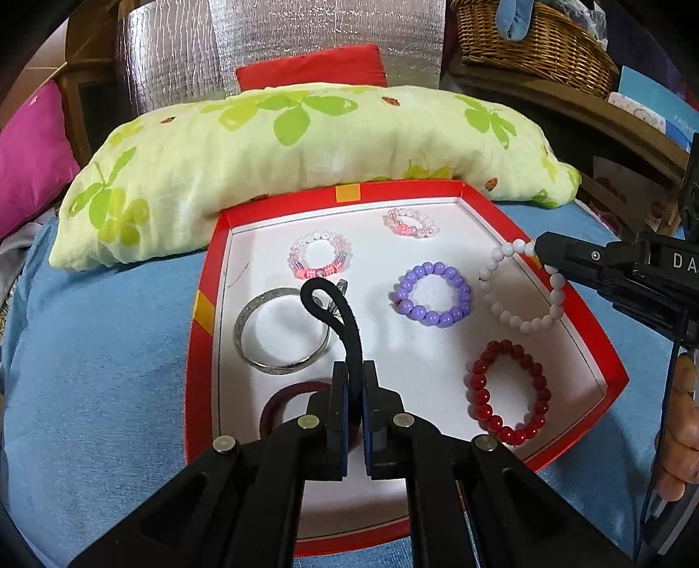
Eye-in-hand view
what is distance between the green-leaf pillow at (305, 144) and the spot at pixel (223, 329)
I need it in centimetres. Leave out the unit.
15.6
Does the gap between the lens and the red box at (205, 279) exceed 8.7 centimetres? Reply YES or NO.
YES
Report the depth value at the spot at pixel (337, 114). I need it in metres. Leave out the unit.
0.185
